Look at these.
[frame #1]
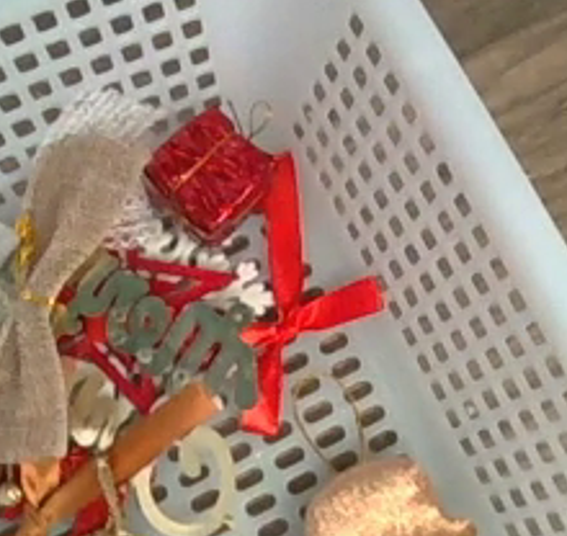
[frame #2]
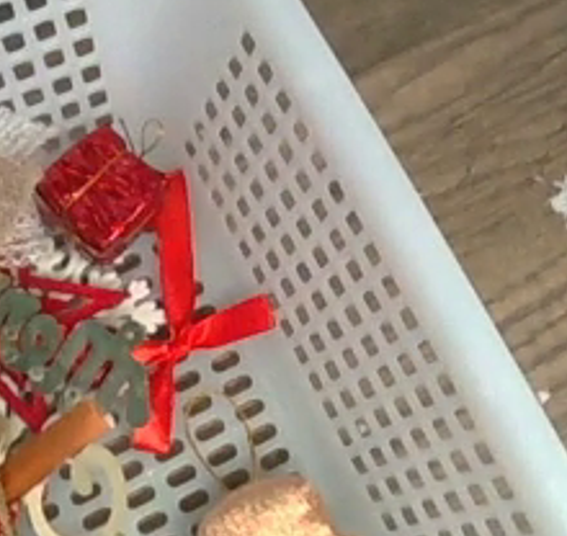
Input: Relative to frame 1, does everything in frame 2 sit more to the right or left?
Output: Left.
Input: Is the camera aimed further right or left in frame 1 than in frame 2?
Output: Left.
